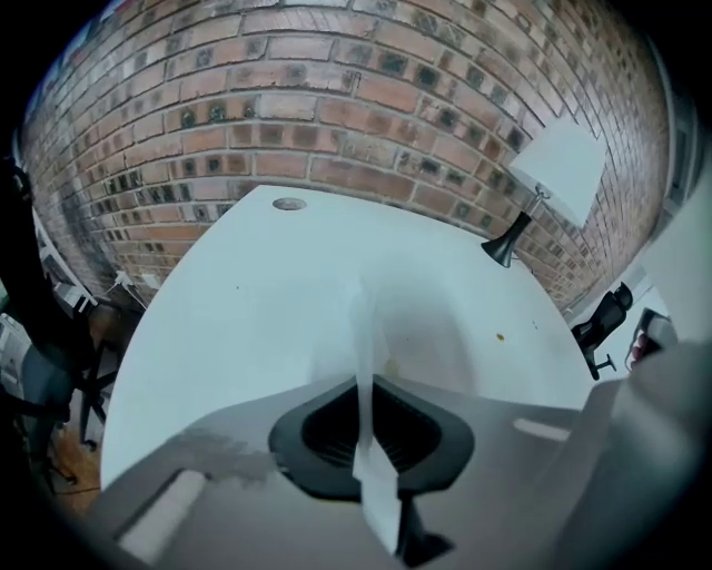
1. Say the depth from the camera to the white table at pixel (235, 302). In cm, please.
12.6 cm
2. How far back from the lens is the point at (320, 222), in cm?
24.4 cm
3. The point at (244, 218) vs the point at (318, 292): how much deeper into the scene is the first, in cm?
4.9 cm
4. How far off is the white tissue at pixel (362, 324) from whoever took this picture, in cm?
14.7 cm
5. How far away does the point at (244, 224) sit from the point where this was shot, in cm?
19.8 cm
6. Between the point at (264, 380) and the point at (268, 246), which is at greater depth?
The point at (268, 246)
